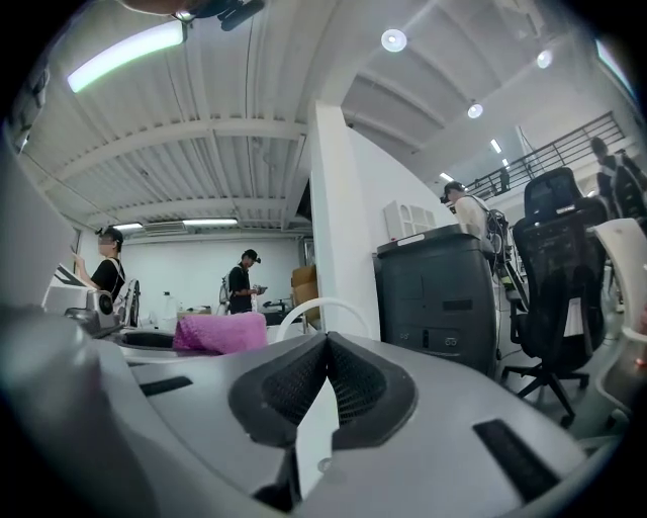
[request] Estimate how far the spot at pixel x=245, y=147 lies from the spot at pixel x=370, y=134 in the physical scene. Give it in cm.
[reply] approx. 468cm
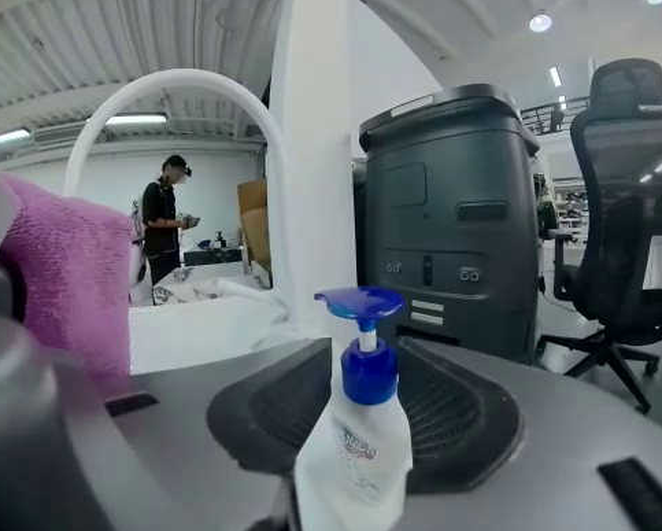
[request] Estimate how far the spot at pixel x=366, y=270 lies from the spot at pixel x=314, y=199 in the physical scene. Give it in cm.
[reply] approx. 31cm
